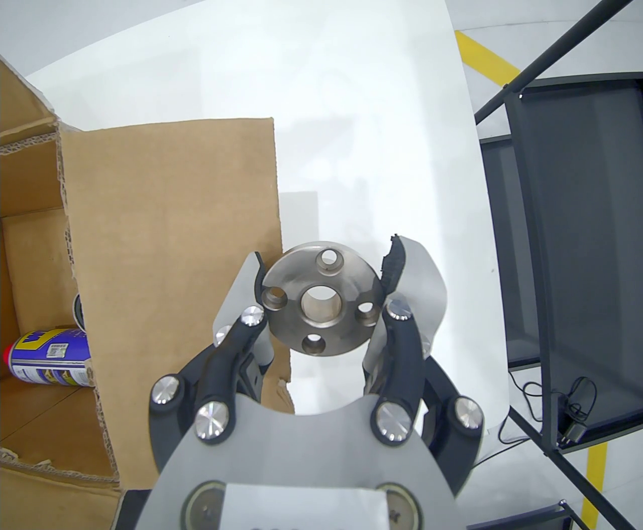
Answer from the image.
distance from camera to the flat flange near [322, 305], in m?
0.124 m

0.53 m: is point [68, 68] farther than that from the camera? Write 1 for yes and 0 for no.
0

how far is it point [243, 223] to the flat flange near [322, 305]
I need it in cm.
6.3 cm

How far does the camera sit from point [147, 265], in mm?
135 mm

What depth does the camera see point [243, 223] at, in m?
0.136 m

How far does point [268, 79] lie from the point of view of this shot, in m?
0.272 m

